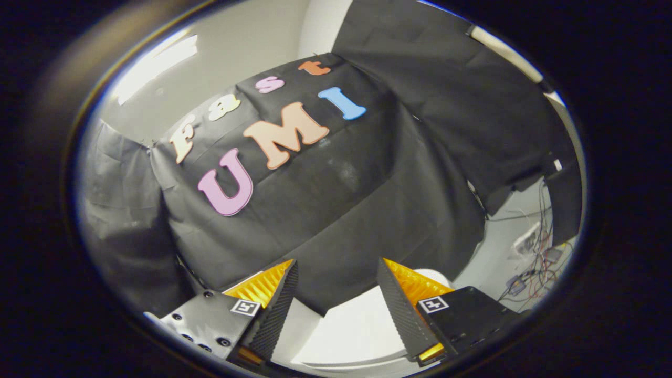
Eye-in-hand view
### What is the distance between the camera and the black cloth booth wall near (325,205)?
Around 0.728 m

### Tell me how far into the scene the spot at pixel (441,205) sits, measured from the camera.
Around 0.733 m

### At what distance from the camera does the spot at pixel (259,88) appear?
Around 0.764 m

